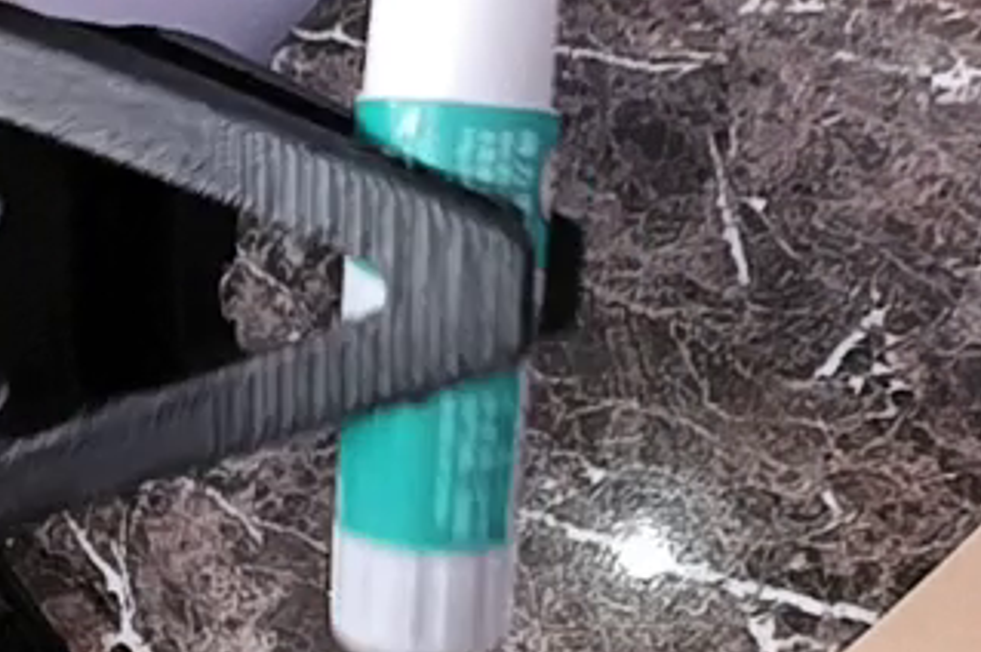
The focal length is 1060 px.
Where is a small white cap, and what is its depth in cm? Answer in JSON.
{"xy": [459, 29], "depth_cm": 10.9}
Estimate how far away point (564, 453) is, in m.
0.427
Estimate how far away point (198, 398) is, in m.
0.111
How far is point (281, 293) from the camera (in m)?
0.531
